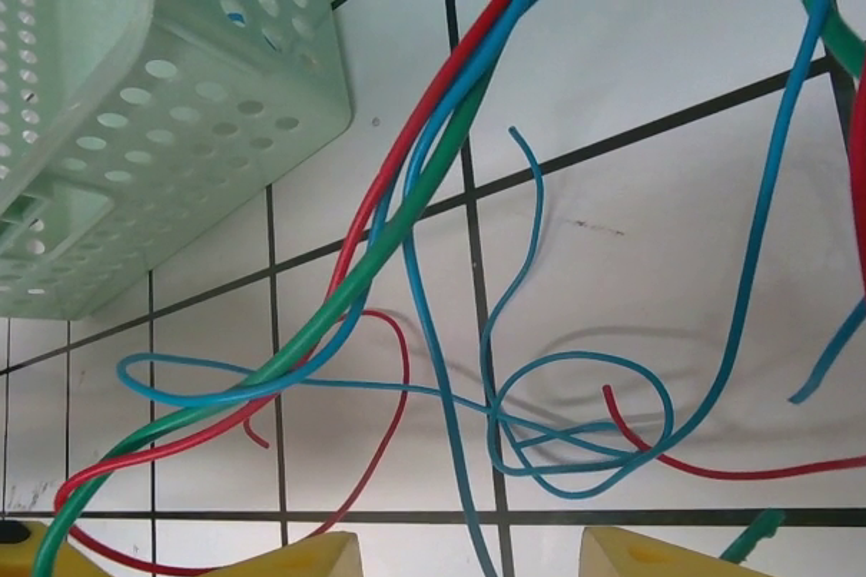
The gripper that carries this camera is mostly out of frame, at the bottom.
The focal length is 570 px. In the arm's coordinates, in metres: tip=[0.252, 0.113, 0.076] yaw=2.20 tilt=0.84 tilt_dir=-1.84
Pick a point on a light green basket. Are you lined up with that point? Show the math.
Light green basket: pixel (151, 113)
Spot straight below the gripper: (615, 510)
Offset right in the picture ≈ -0.113 m
Offset up in the picture ≈ 0.120 m
Picture right, in the arm's axes = (cos(yaw), sin(yaw)) = (cos(2.20), sin(2.20)) = (-0.589, 0.808)
Picture up, in the arm's axes = (-sin(yaw), cos(yaw)) = (-0.808, -0.589)
Move = offset right × picture right + offset up × picture up = -0.113 × (-0.589, 0.808) + 0.120 × (-0.808, -0.589) = (-0.030, -0.162) m
Goal = tip + move = (0.252, 0.113) + (-0.030, -0.162) = (0.222, -0.049) m
Distance to move = √((-0.030)² + (-0.162)²) = 0.165 m
Lined up (within 0.02 m)? 0.165 ≥ 0.02, so no
